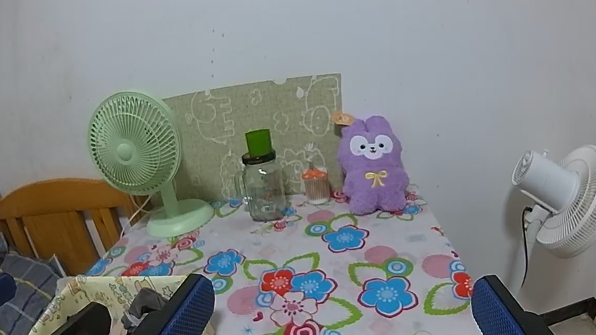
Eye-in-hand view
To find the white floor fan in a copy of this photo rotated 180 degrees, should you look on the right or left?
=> Left
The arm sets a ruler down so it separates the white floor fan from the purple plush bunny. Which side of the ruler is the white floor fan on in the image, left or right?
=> Right
